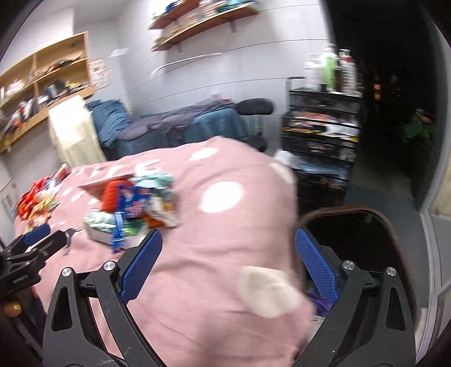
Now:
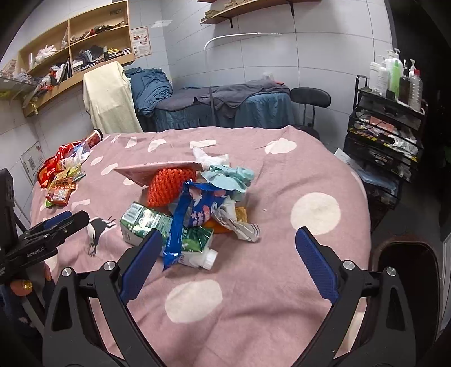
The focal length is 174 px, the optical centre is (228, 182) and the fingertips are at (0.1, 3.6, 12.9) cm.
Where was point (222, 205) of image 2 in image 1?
[150, 201]
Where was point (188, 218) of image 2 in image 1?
[125, 211]
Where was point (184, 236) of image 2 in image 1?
[125, 225]
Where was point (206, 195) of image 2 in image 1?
[134, 193]
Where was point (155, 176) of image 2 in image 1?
[104, 187]
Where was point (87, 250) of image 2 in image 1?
[63, 253]
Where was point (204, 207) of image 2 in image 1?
[134, 202]
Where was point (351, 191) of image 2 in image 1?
[258, 177]
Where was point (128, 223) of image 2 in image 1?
[87, 222]
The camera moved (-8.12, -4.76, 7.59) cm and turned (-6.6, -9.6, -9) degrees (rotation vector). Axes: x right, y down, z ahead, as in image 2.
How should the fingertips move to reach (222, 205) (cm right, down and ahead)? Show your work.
In image 1: (150, 201)
Lens distortion: too large to triangulate
Depth ≈ 22.2 cm
Right of the camera = (x - centre x) * depth / focal length = (222 - 228) * 22.2 / 174 = -0.8 cm
Down from the camera = (y - centre y) * depth / focal length = (205 - 182) * 22.2 / 174 = 2.9 cm
Offset = (right, down, depth) - fingertips = (-0.8, 2.9, 22.2) - (0.1, 3.6, 12.9) = (-0.9, -0.7, 9.3) cm
Would the fingertips close on that exact spot? no
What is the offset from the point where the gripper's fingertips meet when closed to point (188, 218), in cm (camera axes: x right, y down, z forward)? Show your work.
In image 1: (125, 211)
Lens distortion: noticeable, but triangulation still works here
With the camera's turn undone = (125, 211) rotated by (6.6, 9.6, 9) degrees = (160, 176)
Parallax in y = 176 - 218 = -42 px
Pixels from centre = 176 - 182 = -6 px
Depth = (focal length * move down - pixels from centre * move ahead) / parallax = (174 * (-4.76) - (-6) * 7.59) / (-42) = (-828.24 - (-45.54)) / (-42) = -782.7 / (-42) = 18.6 cm
Right of the camera ≈ -4.4 cm
Down from the camera ≈ 4.0 cm
Offset = (right, down, depth) - fingertips = (-4.4, 4.0, 18.6) - (0.1, 3.6, 12.9) = (-4.5, 0.4, 5.7) cm
Would the fingertips close on that exact spot? no
